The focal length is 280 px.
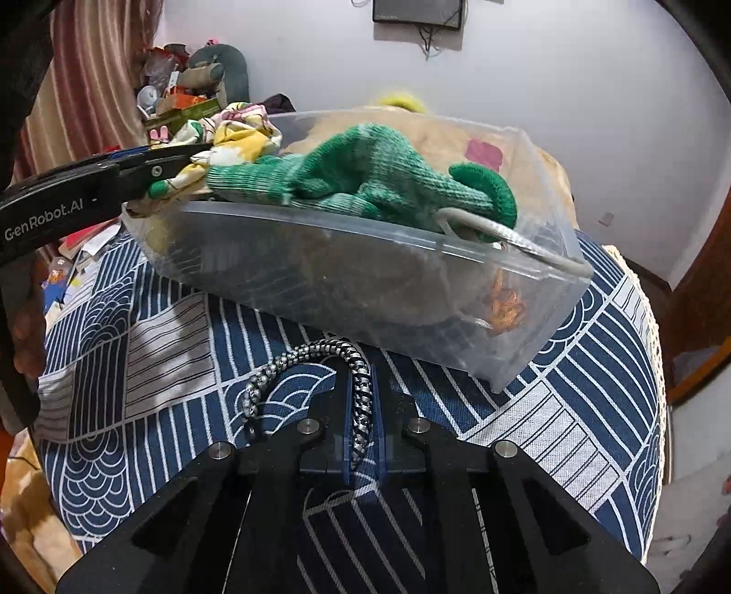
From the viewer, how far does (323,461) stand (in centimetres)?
6.9

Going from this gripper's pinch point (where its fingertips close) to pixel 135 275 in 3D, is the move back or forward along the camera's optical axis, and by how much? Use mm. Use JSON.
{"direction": "forward", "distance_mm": 59}

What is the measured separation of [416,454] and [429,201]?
0.229 ft

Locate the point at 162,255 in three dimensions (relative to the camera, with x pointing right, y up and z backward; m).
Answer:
(-0.126, 0.031, -0.150)

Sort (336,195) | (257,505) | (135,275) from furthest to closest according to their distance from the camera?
(135,275), (336,195), (257,505)

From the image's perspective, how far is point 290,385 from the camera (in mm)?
123

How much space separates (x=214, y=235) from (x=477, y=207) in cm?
10.1

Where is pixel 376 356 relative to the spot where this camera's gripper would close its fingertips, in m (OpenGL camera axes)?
(0.008, 0.012, 0.000)

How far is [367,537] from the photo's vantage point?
0.079 m

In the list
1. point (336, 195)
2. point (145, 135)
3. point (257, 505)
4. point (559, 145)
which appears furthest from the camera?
point (145, 135)

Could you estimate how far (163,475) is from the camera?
93 millimetres

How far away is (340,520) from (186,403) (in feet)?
0.305

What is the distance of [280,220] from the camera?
86 mm

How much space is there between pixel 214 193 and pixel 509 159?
0.643 feet

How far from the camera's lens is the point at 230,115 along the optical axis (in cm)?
10.6

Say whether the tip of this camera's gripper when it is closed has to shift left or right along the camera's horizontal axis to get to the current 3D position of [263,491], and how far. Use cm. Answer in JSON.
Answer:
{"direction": "left", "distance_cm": 2.3}

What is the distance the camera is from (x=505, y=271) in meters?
0.067

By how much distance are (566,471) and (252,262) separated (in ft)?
0.548

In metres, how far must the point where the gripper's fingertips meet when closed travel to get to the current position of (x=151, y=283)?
0.177

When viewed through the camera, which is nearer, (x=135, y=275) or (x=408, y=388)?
(x=408, y=388)

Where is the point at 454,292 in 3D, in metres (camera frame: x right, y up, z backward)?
(0.030, 0.003, -0.083)

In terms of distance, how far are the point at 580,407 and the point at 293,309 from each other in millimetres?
151

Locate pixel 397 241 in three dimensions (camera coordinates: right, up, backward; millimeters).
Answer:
(11, 17, -76)

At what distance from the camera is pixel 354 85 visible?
112.0cm

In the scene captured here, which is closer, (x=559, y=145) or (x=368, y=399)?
(x=368, y=399)

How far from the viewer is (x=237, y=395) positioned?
12.1cm

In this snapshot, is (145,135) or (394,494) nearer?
(394,494)
